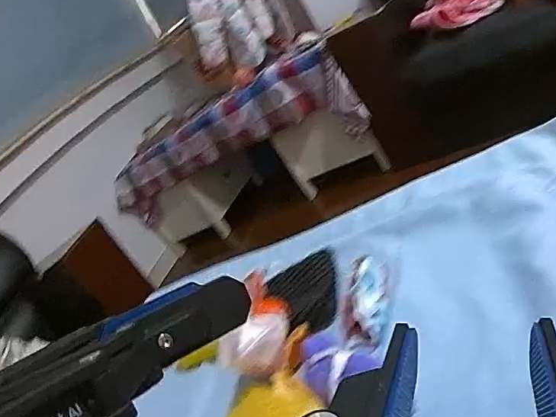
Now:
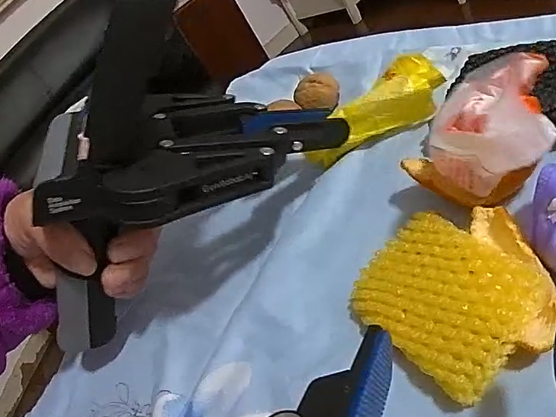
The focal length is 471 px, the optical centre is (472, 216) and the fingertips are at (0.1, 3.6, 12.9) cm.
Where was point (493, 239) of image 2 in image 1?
[285, 390]
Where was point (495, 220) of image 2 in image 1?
[284, 379]
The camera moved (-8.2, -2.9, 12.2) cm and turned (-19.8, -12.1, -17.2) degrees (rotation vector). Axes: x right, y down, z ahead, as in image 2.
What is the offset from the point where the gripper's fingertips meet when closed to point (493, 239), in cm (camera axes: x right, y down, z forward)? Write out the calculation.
In image 1: (285, 390)
Lens distortion: too large to triangulate
Depth by eye ≈ 19.4 cm
Right of the camera = (x − centre x) × depth / focal length = (493 − 472) × 19.4 / 471 = 0.9 cm
Down from the camera = (y − centre y) × depth / focal length = (239 − 216) × 19.4 / 471 = 0.9 cm
From the fingertips = (right, down, depth) − fingertips = (0.9, 0.9, 19.4) − (0.1, 3.6, 12.9) = (0.8, -2.7, 6.5) cm
Is that point where the fingertips would close? no
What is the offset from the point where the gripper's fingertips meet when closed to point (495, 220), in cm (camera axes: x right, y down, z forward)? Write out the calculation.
In image 1: (284, 379)
Lens distortion: too large to triangulate
Depth by eye ≈ 19.6 cm
Right of the camera = (x − centre x) × depth / focal length = (495 − 472) × 19.6 / 471 = 1.0 cm
Down from the camera = (y − centre y) × depth / focal length = (220 − 216) × 19.6 / 471 = 0.2 cm
From the fingertips = (right, down, depth) − fingertips = (1.0, 0.2, 19.6) − (0.1, 3.6, 12.9) = (0.9, -3.4, 6.7) cm
Is that point where the fingertips would close? no
